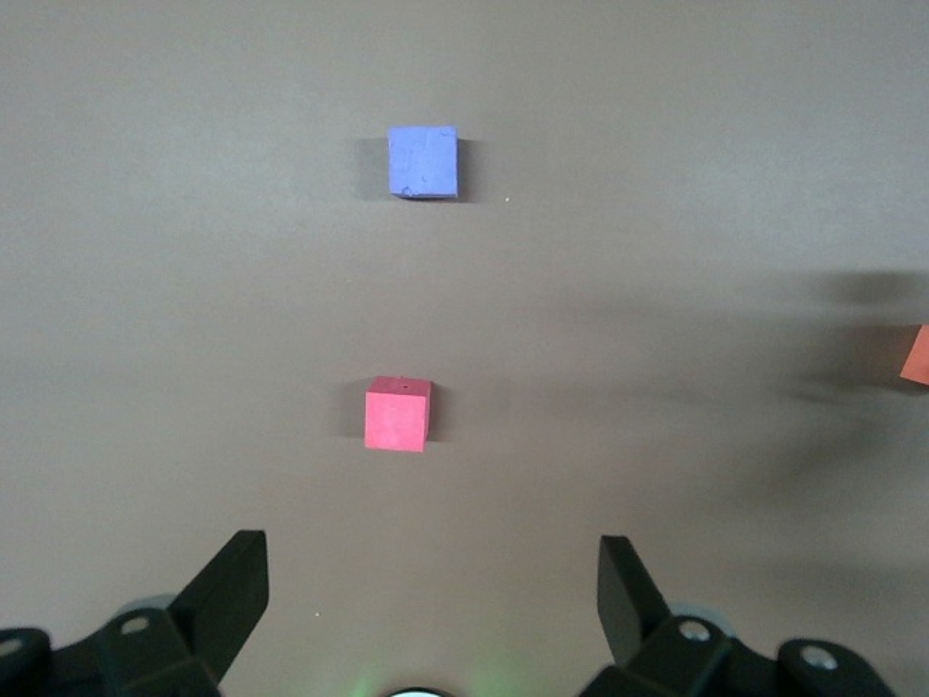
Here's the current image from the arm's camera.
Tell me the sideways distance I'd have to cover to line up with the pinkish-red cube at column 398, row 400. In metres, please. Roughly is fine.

0.06 m left

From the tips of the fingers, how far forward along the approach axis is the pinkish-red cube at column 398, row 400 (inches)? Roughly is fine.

Approx. 16 in

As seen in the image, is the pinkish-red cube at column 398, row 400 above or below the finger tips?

Above

